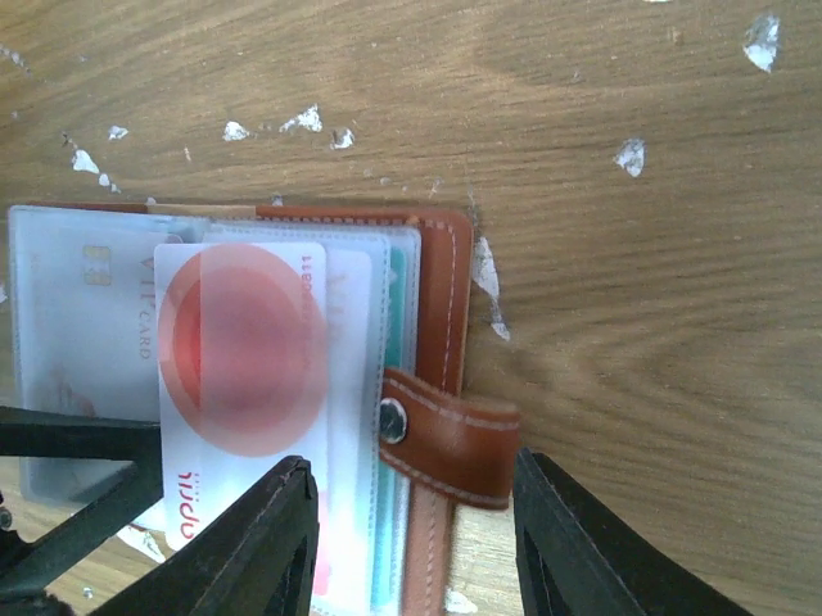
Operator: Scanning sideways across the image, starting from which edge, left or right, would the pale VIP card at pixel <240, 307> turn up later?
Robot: right
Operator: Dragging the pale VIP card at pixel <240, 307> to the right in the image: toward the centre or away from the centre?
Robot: toward the centre
